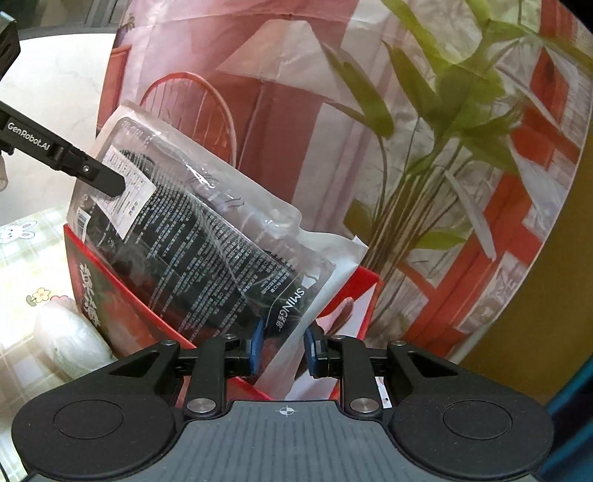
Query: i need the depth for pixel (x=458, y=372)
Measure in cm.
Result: I'd estimate 6.4 cm.
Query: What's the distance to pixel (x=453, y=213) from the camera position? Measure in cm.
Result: Estimated at 35.1 cm.
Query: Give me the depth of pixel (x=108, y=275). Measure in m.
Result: Depth: 0.197 m.
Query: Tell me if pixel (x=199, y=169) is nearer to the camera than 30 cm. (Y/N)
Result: Y
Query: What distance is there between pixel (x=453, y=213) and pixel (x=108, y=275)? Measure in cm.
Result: 43.0 cm
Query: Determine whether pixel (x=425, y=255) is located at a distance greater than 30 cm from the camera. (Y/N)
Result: Y
